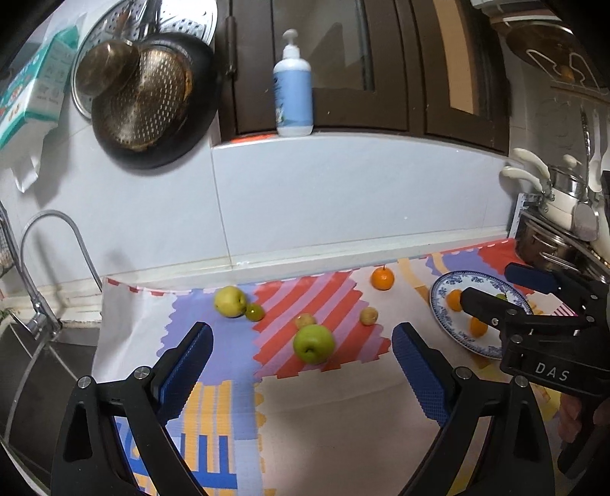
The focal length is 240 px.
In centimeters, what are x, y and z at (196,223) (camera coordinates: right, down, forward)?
(-17.4, -5.8, 35.5)

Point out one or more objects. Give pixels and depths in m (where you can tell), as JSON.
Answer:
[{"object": "small yellowish fruit", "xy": [305, 319]}, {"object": "small green fruit", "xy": [254, 312], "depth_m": 0.331}, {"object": "patterned cloth", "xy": [305, 420], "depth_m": 0.203}, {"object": "green apple", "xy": [313, 342], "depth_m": 0.251}, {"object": "lone orange", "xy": [382, 277], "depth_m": 0.373}, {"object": "pale apple", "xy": [230, 301], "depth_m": 0.327}]

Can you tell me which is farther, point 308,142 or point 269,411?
point 308,142

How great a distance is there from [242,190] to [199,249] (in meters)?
0.127

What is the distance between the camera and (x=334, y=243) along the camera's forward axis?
1.364 ft

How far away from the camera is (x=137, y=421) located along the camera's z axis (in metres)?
0.041

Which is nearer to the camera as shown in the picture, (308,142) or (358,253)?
(308,142)

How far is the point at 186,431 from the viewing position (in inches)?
7.15

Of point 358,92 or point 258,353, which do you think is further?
point 358,92

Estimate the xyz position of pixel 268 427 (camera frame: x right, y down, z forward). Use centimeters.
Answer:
(-3.5, 17.4, 19.6)

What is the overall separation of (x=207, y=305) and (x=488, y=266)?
591 millimetres

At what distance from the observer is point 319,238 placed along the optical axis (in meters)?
0.406

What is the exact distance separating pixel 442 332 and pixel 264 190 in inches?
13.54

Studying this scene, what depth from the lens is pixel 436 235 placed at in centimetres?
44.3

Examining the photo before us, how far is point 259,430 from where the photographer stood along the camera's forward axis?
0.192 metres

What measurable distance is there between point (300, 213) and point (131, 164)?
29.0 cm

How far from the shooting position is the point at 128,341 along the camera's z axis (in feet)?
0.967

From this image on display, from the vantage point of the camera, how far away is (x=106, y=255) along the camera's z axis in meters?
0.343
